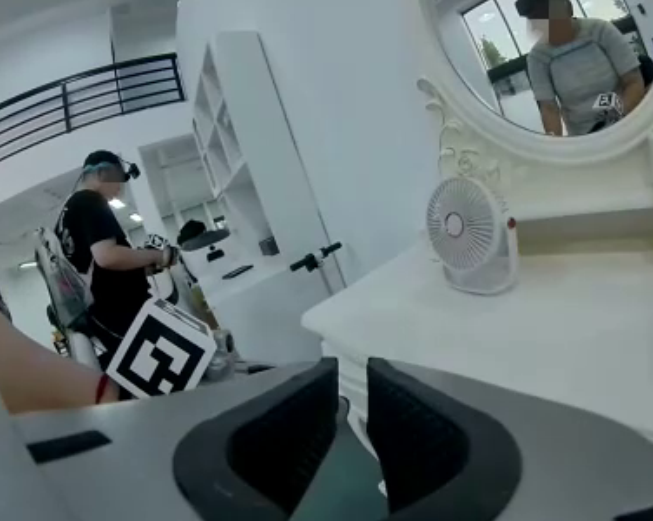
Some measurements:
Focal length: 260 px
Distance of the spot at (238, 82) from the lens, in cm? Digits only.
101
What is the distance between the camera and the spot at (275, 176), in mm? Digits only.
1132
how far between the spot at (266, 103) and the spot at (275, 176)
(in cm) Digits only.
35
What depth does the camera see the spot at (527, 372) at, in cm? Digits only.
22
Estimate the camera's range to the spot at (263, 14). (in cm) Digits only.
91
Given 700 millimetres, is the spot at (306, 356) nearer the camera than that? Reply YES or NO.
NO
